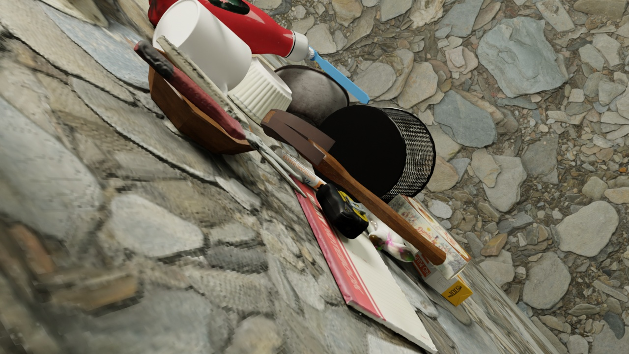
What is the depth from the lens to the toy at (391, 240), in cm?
68.2
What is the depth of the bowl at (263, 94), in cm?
68.1
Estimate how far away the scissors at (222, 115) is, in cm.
39.9
